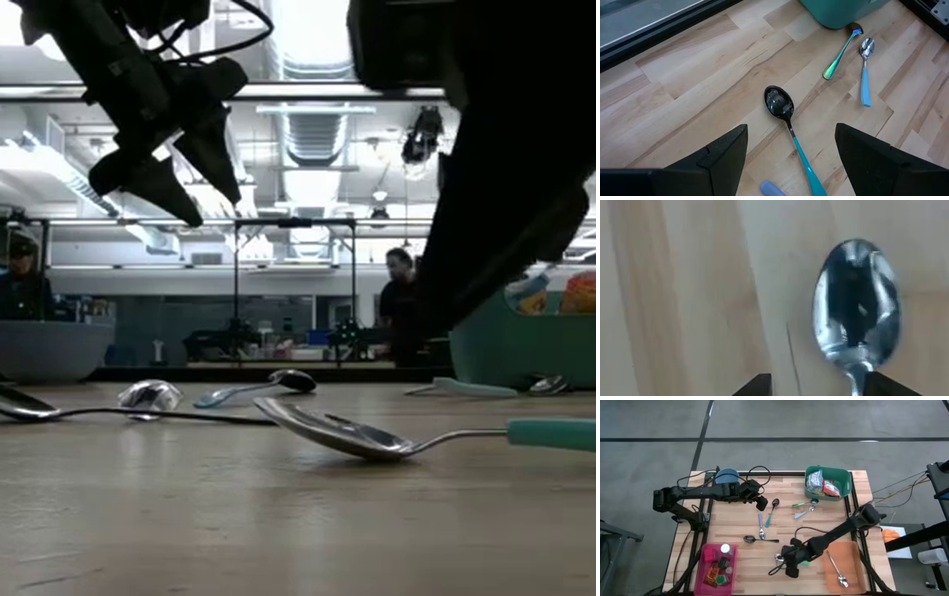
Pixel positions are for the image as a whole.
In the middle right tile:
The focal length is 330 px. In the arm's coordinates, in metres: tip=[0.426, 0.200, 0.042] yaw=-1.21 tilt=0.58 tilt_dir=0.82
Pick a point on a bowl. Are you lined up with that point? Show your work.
Bowl: pixel (856, 306)
Spot straight below the gripper: (844, 390)
Offset right in the picture ≈ 0.008 m
Offset up in the picture ≈ 0.035 m
Picture right, in the arm's axes = (cos(yaw), sin(yaw)) = (cos(-1.21), sin(-1.21)) = (0.353, -0.936)
Picture up, in the arm's axes = (-sin(yaw), cos(yaw)) = (0.936, 0.353)
Move = offset right × picture right + offset up × picture up = 0.008 × (0.353, -0.936) + 0.035 × (0.936, 0.353) = (0.036, 0.005) m
Goal = tip + move = (0.426, 0.200) + (0.036, 0.005) = (0.462, 0.205) m
Length of the move = √(0.036² + 0.005²) = 0.036 m
Lined up (within 0.02 m)? 0.036 ≥ 0.02, so no
